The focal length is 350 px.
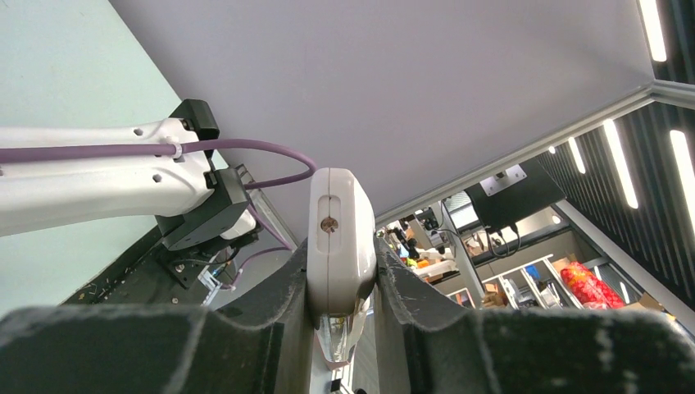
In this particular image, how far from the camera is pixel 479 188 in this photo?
3.270 ft

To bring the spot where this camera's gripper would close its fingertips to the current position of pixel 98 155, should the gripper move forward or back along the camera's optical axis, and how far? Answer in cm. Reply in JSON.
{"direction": "forward", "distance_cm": 5.9}

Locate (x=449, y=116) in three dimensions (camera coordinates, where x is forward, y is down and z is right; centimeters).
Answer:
(82.0, -18.7, 23.1)

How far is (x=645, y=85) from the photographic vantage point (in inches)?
30.20

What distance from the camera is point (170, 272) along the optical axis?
0.553 meters

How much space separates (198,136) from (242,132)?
0.603m

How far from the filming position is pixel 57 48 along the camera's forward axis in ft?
1.832

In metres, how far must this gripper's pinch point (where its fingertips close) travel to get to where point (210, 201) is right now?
0.168

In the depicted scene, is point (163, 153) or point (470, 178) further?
point (470, 178)

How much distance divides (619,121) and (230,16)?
3734 millimetres

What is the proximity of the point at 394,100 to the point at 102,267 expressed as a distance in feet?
2.087

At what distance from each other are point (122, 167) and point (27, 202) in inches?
2.08

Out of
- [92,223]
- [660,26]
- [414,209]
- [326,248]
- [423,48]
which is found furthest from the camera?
[660,26]

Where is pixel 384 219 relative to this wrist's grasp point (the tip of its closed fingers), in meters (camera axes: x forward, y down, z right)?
(0.779, 0.039, 0.092)

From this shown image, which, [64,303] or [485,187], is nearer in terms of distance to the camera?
[64,303]

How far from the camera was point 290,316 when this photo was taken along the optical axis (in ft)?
0.237

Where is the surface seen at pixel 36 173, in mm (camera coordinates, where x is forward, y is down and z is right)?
(184, -13, -166)

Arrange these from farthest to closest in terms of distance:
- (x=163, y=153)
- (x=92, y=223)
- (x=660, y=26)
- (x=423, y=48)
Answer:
1. (x=660, y=26)
2. (x=423, y=48)
3. (x=92, y=223)
4. (x=163, y=153)

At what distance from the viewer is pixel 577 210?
4746mm

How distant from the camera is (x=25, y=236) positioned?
40.3 cm

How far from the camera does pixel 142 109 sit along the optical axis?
66.8cm

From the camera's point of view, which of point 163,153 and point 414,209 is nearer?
point 163,153

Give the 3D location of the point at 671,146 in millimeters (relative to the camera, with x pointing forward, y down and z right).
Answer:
(2741, -399, 2524)

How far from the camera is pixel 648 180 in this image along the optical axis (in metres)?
3.198

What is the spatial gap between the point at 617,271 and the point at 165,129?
5.152 meters

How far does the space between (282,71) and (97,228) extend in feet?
1.610

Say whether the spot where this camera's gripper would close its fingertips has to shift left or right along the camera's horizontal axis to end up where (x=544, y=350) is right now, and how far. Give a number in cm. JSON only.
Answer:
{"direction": "right", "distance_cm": 1.9}
